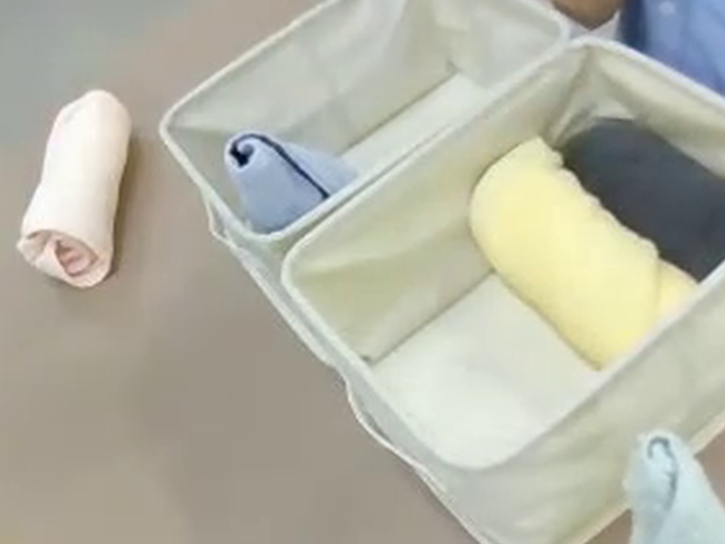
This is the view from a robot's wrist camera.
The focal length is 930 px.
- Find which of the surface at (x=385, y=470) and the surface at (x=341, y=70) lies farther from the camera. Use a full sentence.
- Checking the surface at (x=385, y=470) against the surface at (x=341, y=70), the farther from the camera turns out to be the surface at (x=341, y=70).
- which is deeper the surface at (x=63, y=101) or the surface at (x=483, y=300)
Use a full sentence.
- Of the surface at (x=63, y=101) and the surface at (x=483, y=300), the one farther from the camera is the surface at (x=63, y=101).
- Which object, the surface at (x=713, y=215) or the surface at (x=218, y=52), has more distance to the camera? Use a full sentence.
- Of the pair the surface at (x=713, y=215) and the surface at (x=218, y=52), the one farther out is the surface at (x=218, y=52).
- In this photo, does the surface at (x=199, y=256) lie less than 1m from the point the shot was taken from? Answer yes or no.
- Yes.
